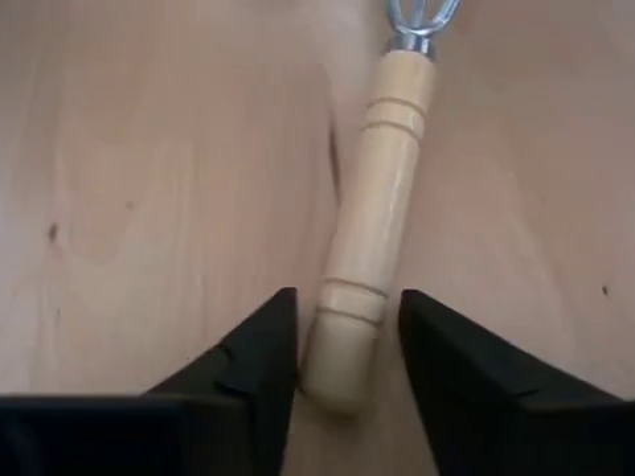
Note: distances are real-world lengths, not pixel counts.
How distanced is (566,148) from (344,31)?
0.082 meters

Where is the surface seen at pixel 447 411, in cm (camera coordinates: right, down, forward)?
(2.4, 3.2, 7.9)

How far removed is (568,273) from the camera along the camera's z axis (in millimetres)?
111

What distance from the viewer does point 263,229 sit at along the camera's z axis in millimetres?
121

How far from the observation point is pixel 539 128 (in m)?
0.128

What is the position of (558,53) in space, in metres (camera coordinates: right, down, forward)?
(0.078, -0.060, 0.139)

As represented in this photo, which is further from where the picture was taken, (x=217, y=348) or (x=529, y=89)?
(x=529, y=89)

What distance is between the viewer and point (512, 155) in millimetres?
125

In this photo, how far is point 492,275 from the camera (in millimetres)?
112

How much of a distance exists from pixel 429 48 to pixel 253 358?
0.315 feet

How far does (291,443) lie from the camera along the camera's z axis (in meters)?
0.097

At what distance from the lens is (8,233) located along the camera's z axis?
0.127m

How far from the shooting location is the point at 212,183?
0.422ft

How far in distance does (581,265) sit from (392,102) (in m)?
0.065

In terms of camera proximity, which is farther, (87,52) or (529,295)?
(87,52)

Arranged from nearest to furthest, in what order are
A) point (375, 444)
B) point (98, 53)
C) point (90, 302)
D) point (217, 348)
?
point (217, 348), point (375, 444), point (90, 302), point (98, 53)

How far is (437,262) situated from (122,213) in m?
0.092

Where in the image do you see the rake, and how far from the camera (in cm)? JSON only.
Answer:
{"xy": [372, 230], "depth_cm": 10.2}
